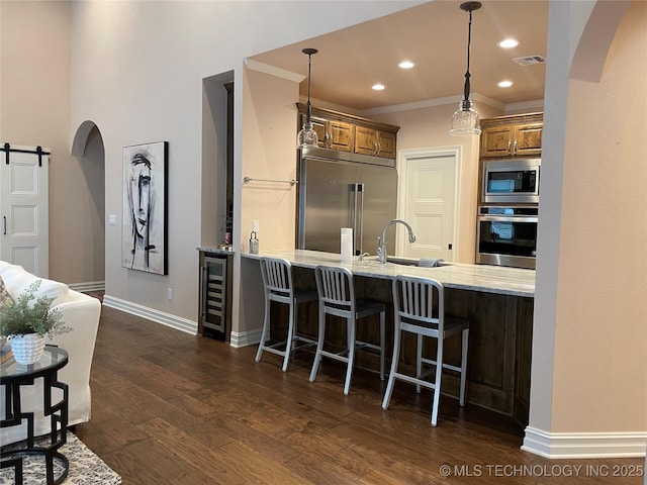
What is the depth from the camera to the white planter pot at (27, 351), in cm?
222.3
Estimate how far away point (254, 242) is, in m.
4.652
